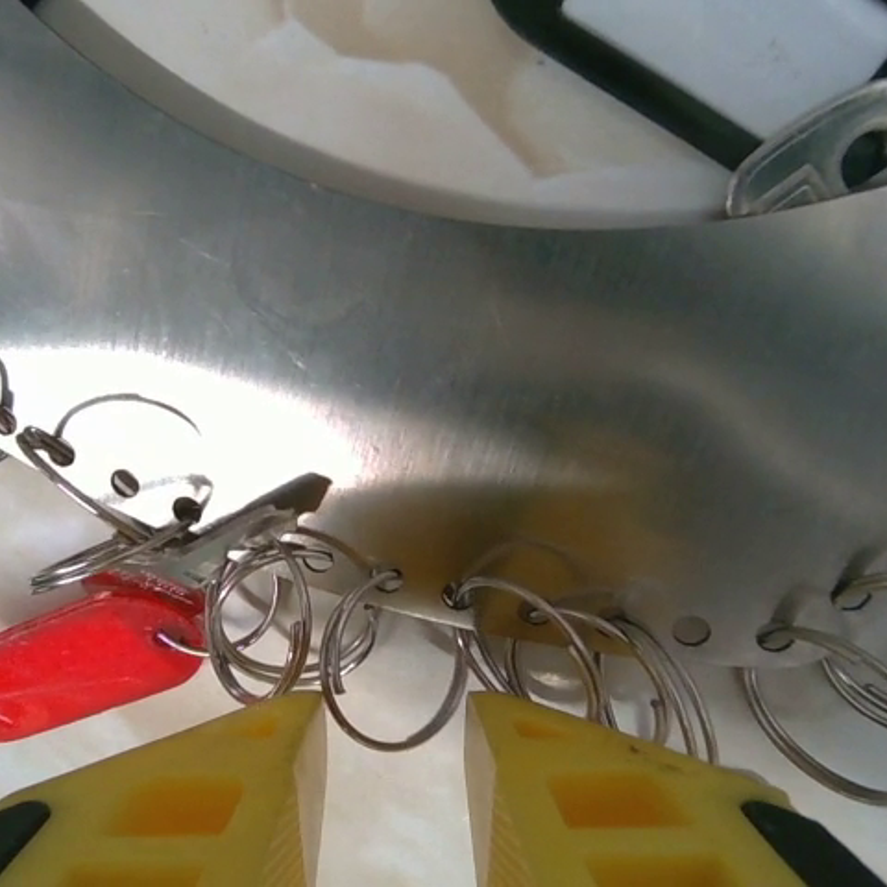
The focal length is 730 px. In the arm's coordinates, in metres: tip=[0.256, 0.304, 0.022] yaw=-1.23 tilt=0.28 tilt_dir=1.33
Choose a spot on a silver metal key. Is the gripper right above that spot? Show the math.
Silver metal key: at (826, 146)
Where the gripper would land: (417, 670)
Offset right in the picture ≈ 0.042 m
Offset up in the picture ≈ 0.069 m
Picture right, in the arm's axes = (cos(yaw), sin(yaw)) = (cos(-1.23), sin(-1.23)) = (0.334, -0.942)
Picture up, in the arm's axes = (-sin(yaw), cos(yaw)) = (0.942, 0.334)
Move = offset right × picture right + offset up × picture up = 0.042 × (0.334, -0.942) + 0.069 × (0.942, 0.334) = (0.079, -0.017) m
Goal = tip + move = (0.256, 0.304) + (0.079, -0.017) = (0.335, 0.287) m
Length of the move = √(0.079² + (-0.017)²) = 0.081 m
Lined up (within 0.02 m)? 0.081 ≥ 0.02, so no
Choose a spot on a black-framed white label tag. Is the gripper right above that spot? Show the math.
Black-framed white label tag: at (716, 52)
Where the gripper would land: (417, 670)
Offset right in the picture ≈ 0.031 m
Offset up in the picture ≈ 0.078 m
Picture right, in the arm's axes = (cos(yaw), sin(yaw)) = (cos(-1.23), sin(-1.23)) = (0.334, -0.942)
Picture up, in the arm's axes = (-sin(yaw), cos(yaw)) = (0.942, 0.334)
Move = offset right × picture right + offset up × picture up = 0.031 × (0.334, -0.942) + 0.078 × (0.942, 0.334) = (0.084, -0.003) m
Goal = tip + move = (0.256, 0.304) + (0.084, -0.003) = (0.340, 0.301) m
Length of the move = √(0.084² + (-0.003)²) = 0.084 m
Lined up (within 0.02 m)? 0.084 ≥ 0.02, so no
